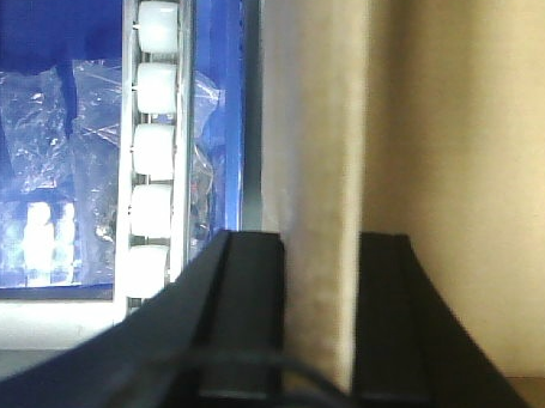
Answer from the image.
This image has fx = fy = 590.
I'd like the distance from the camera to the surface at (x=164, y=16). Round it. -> Roughly 0.36 metres
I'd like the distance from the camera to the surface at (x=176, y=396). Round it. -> Roughly 0.07 metres
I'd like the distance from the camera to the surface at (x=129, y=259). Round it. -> Roughly 0.36 metres
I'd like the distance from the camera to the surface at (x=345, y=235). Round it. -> Roughly 0.08 metres
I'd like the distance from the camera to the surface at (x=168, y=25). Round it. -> Roughly 0.36 metres
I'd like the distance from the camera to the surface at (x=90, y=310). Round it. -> Roughly 0.41 metres
